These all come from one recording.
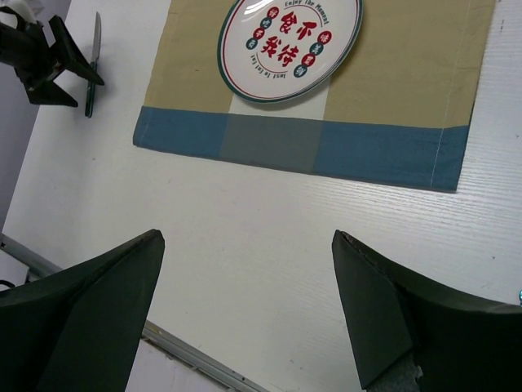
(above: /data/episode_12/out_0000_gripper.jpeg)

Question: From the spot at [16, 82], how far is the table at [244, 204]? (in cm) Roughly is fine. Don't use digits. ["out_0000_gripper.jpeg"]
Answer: sixty-six centimetres

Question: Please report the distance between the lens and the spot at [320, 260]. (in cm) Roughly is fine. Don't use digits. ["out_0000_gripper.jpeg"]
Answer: thirty-six centimetres

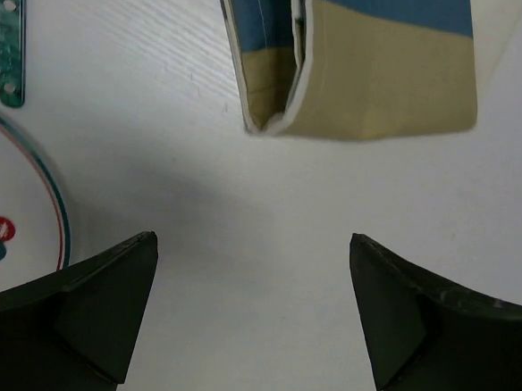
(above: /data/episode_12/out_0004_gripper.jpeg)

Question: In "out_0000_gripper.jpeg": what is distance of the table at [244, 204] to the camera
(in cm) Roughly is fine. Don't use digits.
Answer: forty-one centimetres

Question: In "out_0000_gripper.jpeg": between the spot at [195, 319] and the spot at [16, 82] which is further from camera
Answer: the spot at [16, 82]

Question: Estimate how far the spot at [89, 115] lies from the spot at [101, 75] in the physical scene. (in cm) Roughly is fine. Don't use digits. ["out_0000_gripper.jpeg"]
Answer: eight centimetres

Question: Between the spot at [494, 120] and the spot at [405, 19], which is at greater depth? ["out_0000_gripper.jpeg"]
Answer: the spot at [405, 19]

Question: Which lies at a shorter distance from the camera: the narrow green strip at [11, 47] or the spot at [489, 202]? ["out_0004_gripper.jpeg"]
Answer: the narrow green strip at [11, 47]

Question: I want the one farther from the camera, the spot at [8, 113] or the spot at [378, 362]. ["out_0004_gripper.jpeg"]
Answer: the spot at [8, 113]

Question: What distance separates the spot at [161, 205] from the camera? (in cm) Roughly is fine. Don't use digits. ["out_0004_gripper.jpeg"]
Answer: twenty-six centimetres

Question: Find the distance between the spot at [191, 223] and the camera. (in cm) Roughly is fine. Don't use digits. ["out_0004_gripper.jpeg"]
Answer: twenty-seven centimetres

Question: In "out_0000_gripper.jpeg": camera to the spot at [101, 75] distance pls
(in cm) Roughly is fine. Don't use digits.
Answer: sixty-one centimetres

